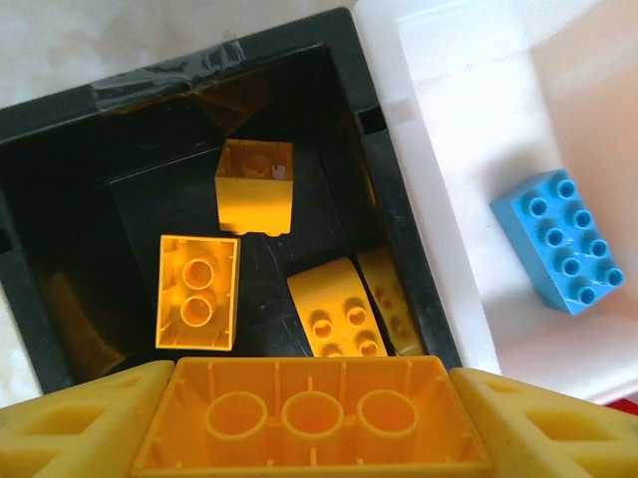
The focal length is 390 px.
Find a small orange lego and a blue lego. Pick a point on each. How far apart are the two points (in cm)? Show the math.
Small orange lego: at (253, 176), depth ≈ 16.8 cm
Blue lego: at (548, 224), depth ≈ 18.2 cm
Difference across the image ≈ 13.7 cm
Depth difference = 18.2 − 16.8 = 1.4 cm
Distance = √(difference across the image² + depth difference²) = √(13.7² + 1.4²) = 13.8 cm
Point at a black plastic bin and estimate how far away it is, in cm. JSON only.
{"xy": [110, 159], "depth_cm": 15.1}
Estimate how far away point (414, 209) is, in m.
0.119
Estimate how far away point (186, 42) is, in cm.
18.6
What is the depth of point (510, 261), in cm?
20.1
